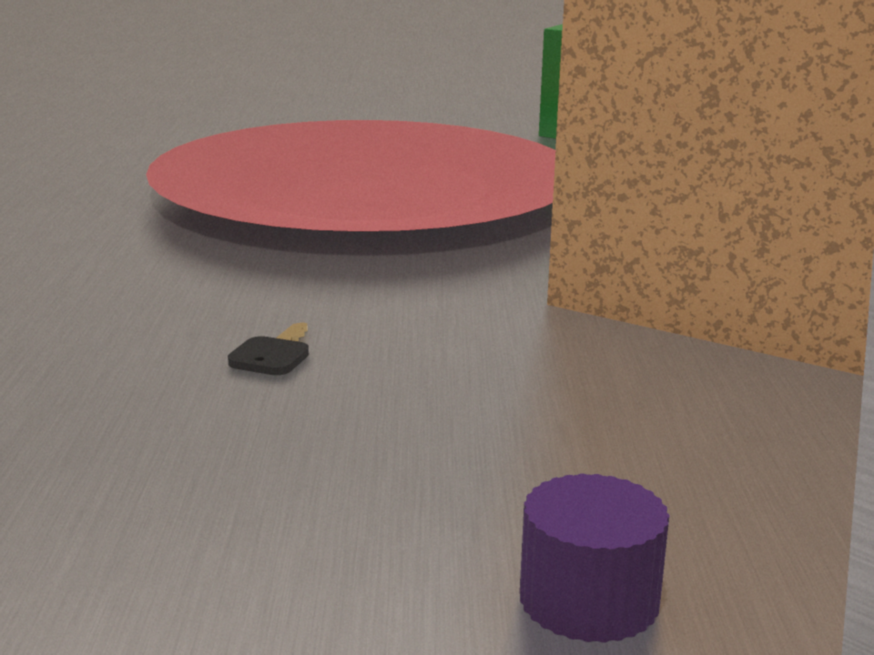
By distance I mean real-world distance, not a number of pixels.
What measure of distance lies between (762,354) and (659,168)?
0.297ft

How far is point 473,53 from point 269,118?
0.37 meters

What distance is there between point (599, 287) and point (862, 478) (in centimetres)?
33.6

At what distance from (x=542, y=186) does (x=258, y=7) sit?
92.9 cm

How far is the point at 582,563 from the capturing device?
1.022ft

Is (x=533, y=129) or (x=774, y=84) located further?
(x=533, y=129)

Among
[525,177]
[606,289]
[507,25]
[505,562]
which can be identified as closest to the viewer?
[505,562]

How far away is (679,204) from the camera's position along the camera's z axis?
0.50 metres

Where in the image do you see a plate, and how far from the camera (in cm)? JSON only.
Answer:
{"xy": [358, 175], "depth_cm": 74.8}

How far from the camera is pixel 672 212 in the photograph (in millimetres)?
506

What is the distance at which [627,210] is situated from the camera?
51.7 centimetres

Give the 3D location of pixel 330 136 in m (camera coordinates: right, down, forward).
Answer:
(-0.074, -0.132, 0.815)

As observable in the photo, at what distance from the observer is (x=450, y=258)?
613 millimetres

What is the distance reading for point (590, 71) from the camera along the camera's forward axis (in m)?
0.51

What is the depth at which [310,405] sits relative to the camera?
451 millimetres

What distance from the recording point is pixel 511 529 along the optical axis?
1.219ft

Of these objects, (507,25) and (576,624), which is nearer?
(576,624)

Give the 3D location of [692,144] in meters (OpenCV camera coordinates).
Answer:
(0.106, -0.076, 0.492)
